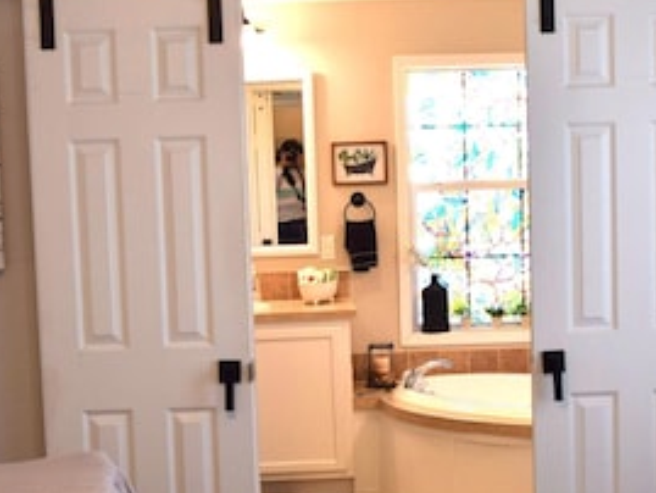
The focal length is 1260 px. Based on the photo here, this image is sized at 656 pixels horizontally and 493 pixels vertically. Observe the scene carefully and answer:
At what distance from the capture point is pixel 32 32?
3674 mm

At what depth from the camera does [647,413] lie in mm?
3712

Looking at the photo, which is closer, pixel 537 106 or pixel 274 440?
pixel 537 106

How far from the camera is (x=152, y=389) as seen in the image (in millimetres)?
3710

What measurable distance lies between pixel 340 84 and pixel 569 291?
2.76 meters

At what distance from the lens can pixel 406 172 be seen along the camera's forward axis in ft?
20.5

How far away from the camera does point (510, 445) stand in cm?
517

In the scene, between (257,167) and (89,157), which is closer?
(89,157)

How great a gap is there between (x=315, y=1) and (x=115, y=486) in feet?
12.7

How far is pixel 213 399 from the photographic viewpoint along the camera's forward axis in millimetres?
3712

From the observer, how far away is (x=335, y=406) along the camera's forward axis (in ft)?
19.0

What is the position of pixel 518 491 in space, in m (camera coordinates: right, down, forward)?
(0.78, 1.01, 5.15)

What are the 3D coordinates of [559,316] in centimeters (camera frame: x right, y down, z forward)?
(68, 20, 369)

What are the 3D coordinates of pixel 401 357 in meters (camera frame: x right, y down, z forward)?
(0.36, 0.55, 6.20)

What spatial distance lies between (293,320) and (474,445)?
1.04 metres

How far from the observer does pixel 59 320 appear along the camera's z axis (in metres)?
3.69

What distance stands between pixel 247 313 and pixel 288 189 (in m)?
2.60

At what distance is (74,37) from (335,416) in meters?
2.63

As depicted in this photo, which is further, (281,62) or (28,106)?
(281,62)

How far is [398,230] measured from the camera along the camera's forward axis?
623 cm

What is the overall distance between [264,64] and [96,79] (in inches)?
101
